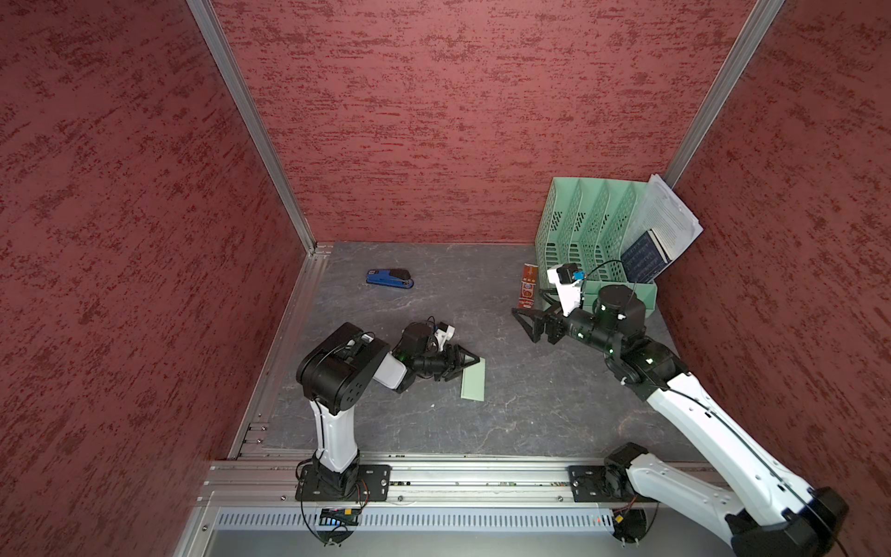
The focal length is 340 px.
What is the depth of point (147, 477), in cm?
61.4
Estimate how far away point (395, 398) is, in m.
0.877
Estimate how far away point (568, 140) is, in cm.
95.8
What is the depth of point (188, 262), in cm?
70.4
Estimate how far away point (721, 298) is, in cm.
86.0
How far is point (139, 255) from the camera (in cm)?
59.5
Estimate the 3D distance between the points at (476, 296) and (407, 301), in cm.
22.4
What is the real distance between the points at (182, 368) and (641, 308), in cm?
87.1
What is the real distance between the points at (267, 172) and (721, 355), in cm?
134.5
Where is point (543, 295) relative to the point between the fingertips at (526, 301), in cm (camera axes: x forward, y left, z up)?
2.1, -4.3, 1.1
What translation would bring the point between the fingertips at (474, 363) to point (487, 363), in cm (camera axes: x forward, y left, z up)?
3.1, -3.9, -0.7
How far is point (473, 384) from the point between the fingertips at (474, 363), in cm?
5.5
